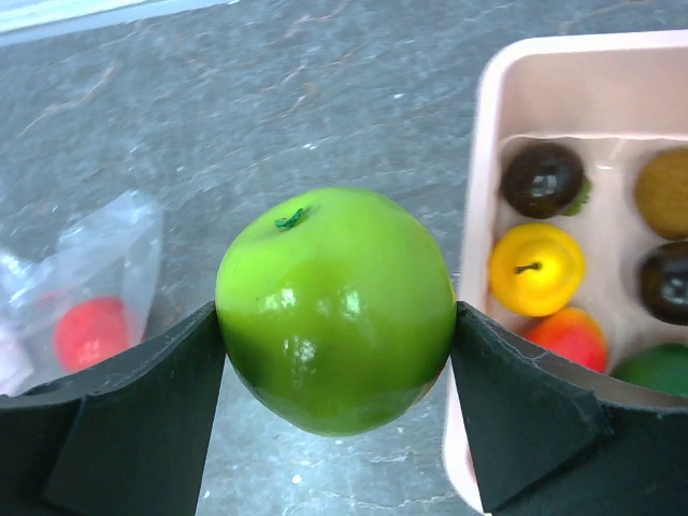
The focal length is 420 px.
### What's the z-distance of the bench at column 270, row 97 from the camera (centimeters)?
Approx. 48.5 centimeters.

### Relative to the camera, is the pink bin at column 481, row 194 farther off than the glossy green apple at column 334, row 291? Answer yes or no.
Yes.

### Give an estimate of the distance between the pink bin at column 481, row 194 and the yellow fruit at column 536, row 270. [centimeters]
Approx. 8.4 centimeters.

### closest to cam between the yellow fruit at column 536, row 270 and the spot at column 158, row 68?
The yellow fruit at column 536, row 270.

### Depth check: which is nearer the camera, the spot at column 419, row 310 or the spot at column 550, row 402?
The spot at column 550, row 402.

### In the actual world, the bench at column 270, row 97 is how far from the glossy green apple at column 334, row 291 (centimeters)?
Approx. 43.3 centimeters.

